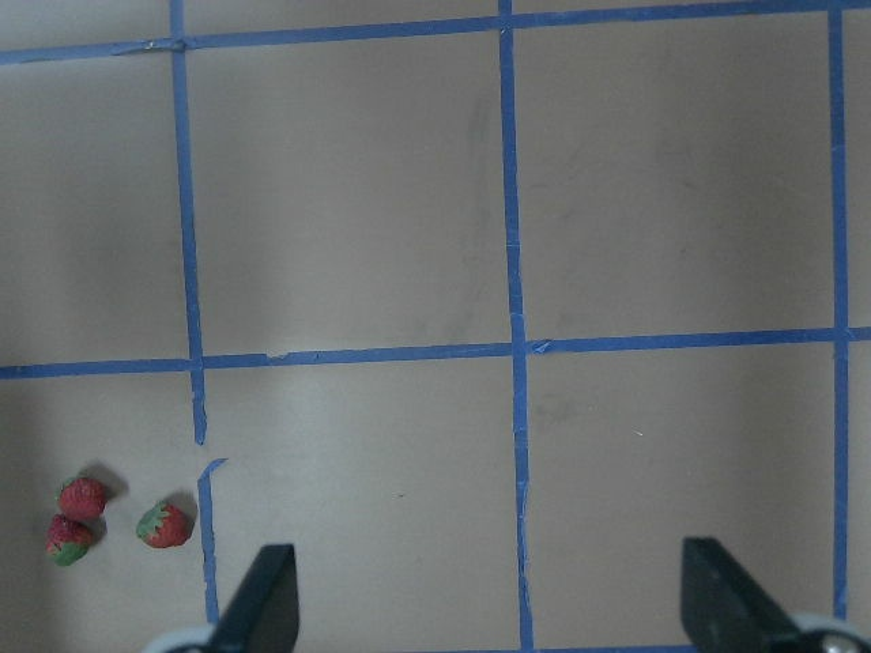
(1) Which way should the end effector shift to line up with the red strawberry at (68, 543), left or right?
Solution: left
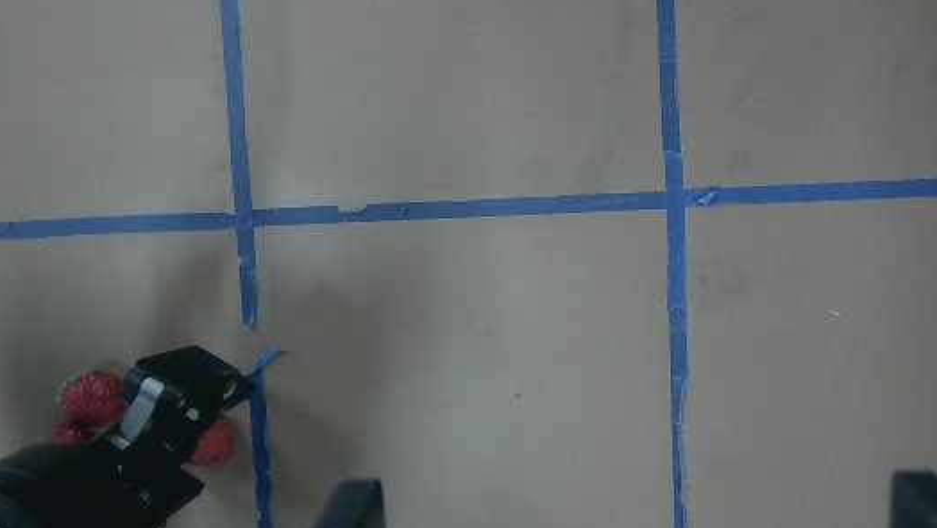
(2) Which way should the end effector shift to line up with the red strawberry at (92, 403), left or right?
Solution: left
